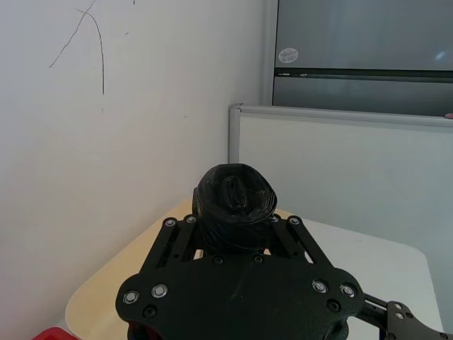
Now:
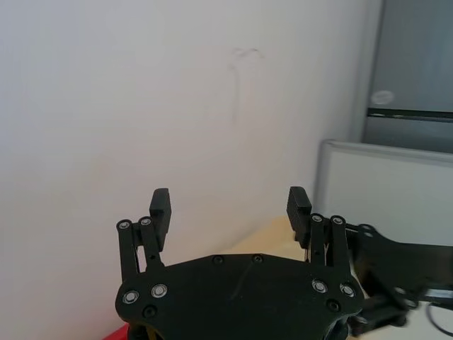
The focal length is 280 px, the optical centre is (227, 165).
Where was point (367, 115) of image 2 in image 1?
[275, 75]
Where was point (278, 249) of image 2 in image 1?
hidden
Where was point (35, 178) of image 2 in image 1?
out of view
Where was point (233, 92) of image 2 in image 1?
[95, 49]
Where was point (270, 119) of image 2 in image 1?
[160, 84]
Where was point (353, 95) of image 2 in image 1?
[259, 54]
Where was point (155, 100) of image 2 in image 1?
out of view
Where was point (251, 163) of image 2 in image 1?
[141, 141]
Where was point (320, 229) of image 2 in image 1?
on the gripper
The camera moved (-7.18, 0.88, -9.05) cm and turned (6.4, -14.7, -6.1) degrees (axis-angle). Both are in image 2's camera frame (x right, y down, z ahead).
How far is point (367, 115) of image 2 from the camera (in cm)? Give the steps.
Match in image 1: (275, 75)
Lens distortion: small
With the camera's turn undone = (275, 75) rotated by (-6.4, 14.7, 6.1) degrees = (360, 112)
Disparity in x = 360 - 367 = -7 px, too small to triangulate
Estimated depth: about 104.1 cm
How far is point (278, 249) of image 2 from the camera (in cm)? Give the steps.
Match in image 1: hidden, so can't triangulate
Estimated depth: about 69.4 cm
